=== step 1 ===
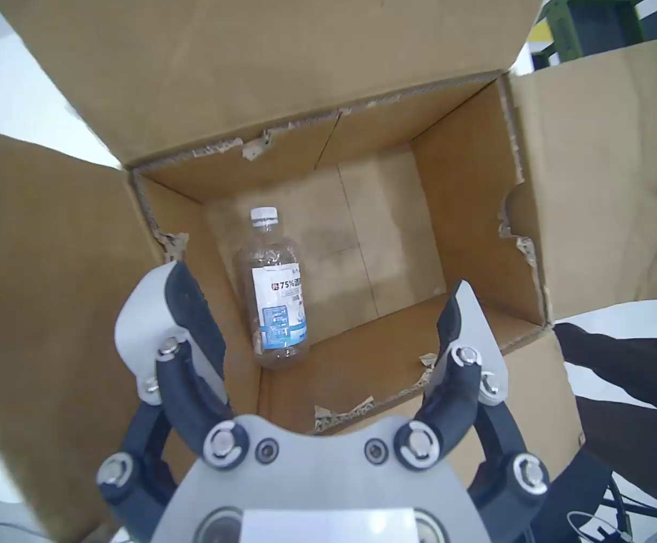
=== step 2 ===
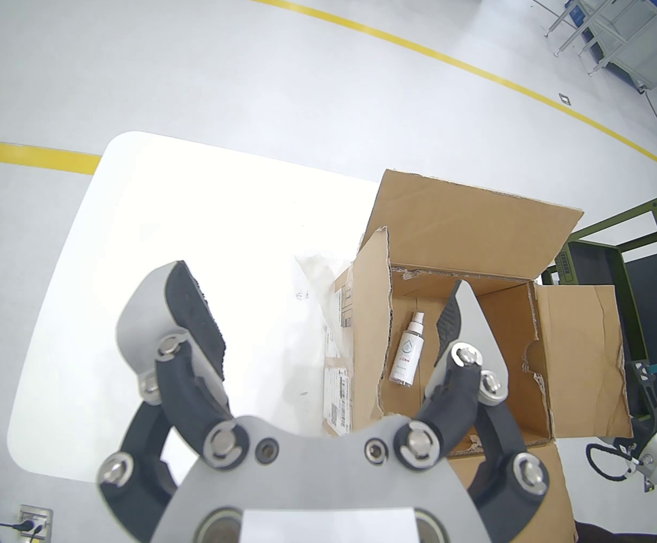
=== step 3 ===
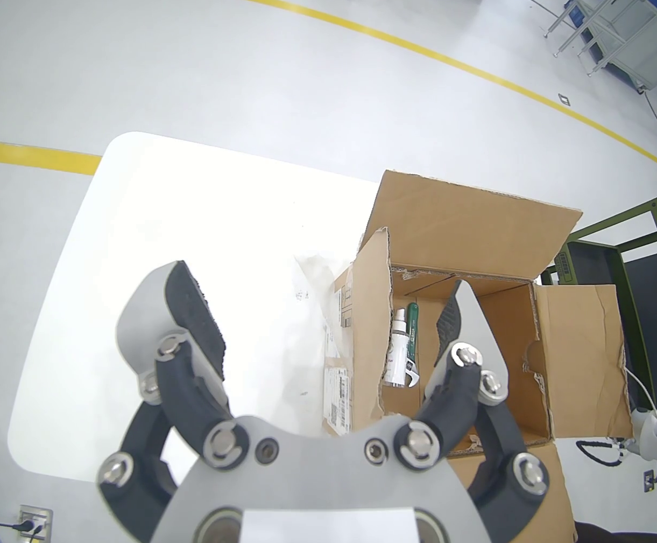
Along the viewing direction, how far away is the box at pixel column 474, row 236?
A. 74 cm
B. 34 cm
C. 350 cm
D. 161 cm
B. 34 cm
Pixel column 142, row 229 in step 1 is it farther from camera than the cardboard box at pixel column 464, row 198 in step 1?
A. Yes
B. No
B. No
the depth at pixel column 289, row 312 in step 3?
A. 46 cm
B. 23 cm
A. 46 cm
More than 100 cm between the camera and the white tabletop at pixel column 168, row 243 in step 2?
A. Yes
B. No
B. No
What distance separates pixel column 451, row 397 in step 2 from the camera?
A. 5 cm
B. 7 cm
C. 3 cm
B. 7 cm
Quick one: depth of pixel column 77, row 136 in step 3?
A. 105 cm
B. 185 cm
A. 105 cm
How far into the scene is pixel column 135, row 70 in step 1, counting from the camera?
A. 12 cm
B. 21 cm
A. 12 cm
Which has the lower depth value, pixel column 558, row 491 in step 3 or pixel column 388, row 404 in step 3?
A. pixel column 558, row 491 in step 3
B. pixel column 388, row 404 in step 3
A. pixel column 558, row 491 in step 3
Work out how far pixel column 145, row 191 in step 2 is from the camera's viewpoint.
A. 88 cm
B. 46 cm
B. 46 cm
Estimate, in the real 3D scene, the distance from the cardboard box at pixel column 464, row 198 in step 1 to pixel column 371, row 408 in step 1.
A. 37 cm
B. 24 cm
B. 24 cm
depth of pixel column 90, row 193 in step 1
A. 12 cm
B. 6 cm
A. 12 cm
